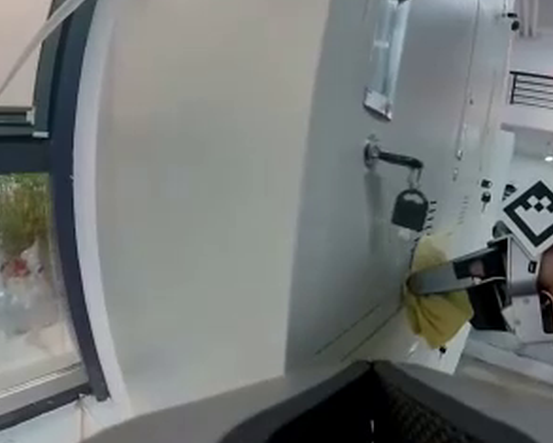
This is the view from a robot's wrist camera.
Which is closest to the camera between the padlock at column 408, row 210 and the cloth at column 433, row 310?

the padlock

What depth does the camera see the surface at column 338, row 278 at? (in centimeters)

18.5 centimetres

Estimate depth: the surface at column 287, row 259. (in centimeters)

14.8 centimetres

How far does the surface at column 329, row 296 lie from the point of view of this shot? (in centimeters)

18.2 centimetres

I want to know how far the surface at column 244, row 140 is from the camera. (in centimeters)

16.2 centimetres

